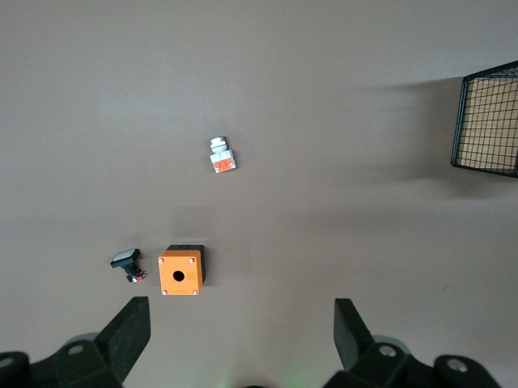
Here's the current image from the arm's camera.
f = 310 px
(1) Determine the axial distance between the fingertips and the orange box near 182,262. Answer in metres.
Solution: 0.403 m.
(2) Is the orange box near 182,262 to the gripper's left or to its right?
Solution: Left.
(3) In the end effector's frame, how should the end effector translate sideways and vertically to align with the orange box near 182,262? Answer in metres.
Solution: Left 0.135 m / down 0.092 m.
